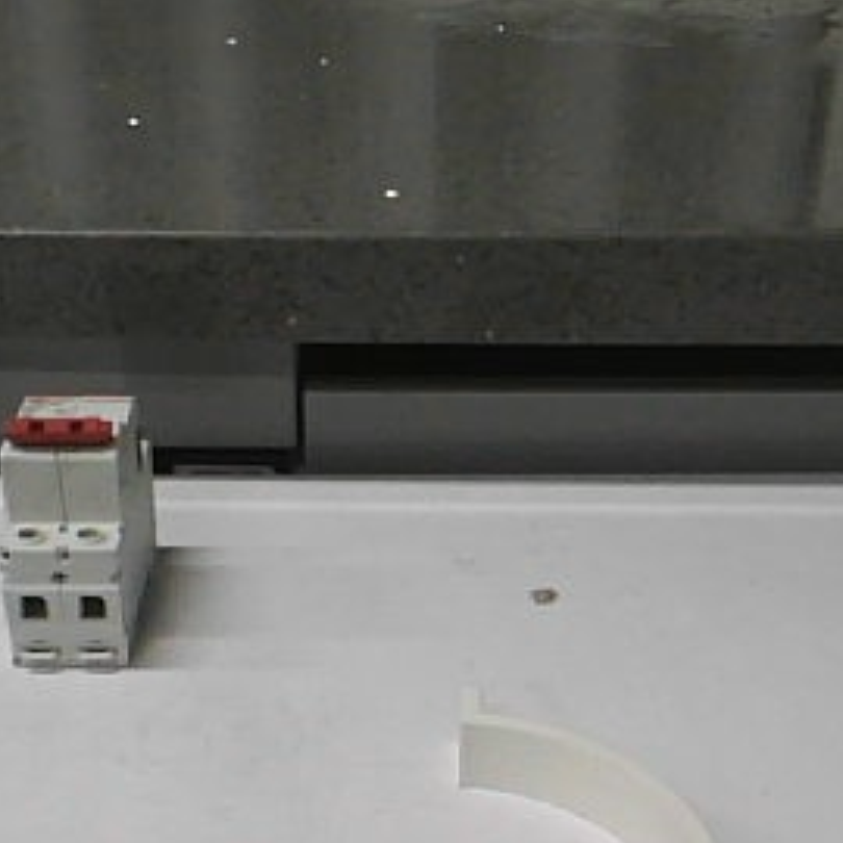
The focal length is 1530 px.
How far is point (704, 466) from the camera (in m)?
0.58
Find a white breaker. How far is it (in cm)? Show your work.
Position in the image: (79, 544)
Endpoints: (78, 398), (78, 663)
Size in pixels = 663 - 398 = 265 px
True size ≈ 8.0 cm
Distance from the camera = focal length · true size / size in pixels = 1530 · 8.0 / 265 = 46.2 cm
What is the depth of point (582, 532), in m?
0.54
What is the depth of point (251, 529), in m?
0.55
